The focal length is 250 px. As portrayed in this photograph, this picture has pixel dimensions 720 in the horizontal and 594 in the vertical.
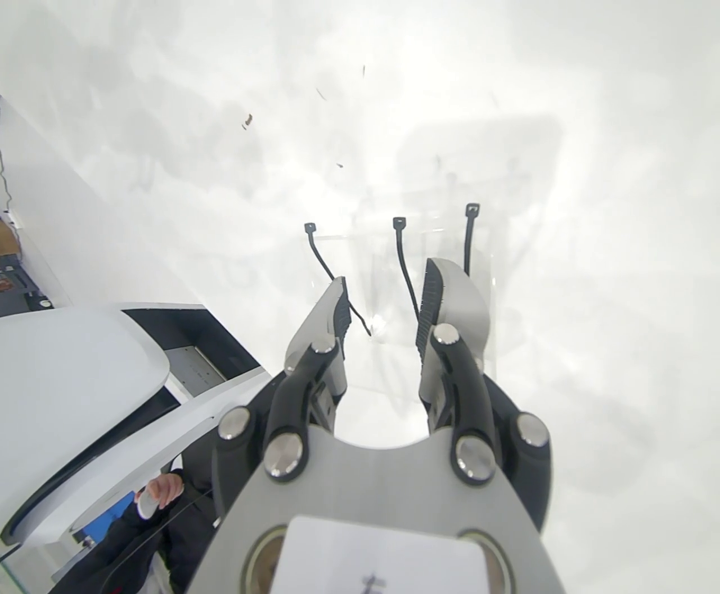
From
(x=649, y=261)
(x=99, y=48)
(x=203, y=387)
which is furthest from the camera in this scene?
(x=203, y=387)

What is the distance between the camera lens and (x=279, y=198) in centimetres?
17.9

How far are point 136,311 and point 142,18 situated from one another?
380 mm

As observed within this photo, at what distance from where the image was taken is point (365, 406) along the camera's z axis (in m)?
0.219

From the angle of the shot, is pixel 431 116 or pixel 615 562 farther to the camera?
pixel 615 562

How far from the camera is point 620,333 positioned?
4.75 inches

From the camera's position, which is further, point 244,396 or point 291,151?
point 244,396

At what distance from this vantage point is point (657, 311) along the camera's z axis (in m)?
0.112

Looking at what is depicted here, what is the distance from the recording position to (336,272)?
181 millimetres

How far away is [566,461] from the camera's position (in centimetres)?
15.6

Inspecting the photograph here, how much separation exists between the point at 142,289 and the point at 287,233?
2369 millimetres

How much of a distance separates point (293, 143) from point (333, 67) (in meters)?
0.047

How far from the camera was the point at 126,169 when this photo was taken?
0.812 feet

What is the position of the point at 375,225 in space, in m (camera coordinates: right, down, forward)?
(-0.004, -0.032, 0.155)

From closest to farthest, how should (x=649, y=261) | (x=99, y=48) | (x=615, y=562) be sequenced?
(x=649, y=261)
(x=615, y=562)
(x=99, y=48)

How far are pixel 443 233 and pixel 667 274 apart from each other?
96 millimetres

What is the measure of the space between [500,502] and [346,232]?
14.5 cm

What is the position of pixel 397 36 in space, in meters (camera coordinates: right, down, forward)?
(0.008, -0.112, 0.116)

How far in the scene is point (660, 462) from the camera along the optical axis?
0.436 feet

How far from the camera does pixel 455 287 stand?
0.096 m

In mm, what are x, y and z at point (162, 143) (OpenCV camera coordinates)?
(-185, -113, 212)

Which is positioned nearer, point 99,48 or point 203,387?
point 99,48

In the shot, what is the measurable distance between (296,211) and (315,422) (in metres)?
0.144
